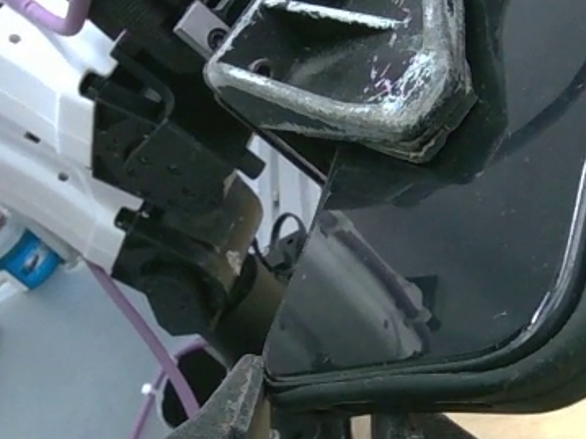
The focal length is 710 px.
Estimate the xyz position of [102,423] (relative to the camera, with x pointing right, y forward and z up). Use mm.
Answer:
(-149, 549, -160)

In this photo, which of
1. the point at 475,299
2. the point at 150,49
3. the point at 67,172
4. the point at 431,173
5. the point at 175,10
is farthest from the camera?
the point at 67,172

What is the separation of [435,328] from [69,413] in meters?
0.540

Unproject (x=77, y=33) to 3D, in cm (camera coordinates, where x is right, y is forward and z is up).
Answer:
(-9.0, 31.3, 7.7)

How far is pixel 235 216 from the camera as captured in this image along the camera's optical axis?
0.407m

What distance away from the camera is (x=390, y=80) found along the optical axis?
0.139 metres

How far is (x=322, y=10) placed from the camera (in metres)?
0.166

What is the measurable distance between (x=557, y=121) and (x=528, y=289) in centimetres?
2.9

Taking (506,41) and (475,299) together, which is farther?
(506,41)

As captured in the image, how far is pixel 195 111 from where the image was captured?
12.07 inches

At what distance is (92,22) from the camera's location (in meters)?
0.297

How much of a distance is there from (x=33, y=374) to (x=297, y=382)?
1.974ft

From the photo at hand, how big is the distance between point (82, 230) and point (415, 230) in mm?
308

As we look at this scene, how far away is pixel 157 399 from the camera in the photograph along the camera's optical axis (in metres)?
0.521

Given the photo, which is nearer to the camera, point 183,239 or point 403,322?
point 403,322

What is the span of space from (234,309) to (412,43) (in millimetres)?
311

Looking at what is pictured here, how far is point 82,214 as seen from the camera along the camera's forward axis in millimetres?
388

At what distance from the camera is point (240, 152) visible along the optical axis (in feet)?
1.039

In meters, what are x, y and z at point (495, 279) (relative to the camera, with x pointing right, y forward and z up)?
(0.030, 0.102, -0.009)

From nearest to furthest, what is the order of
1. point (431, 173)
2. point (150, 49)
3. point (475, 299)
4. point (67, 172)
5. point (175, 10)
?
1. point (475, 299)
2. point (431, 173)
3. point (175, 10)
4. point (150, 49)
5. point (67, 172)

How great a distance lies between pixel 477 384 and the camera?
0.318 feet

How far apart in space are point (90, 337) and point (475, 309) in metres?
0.594
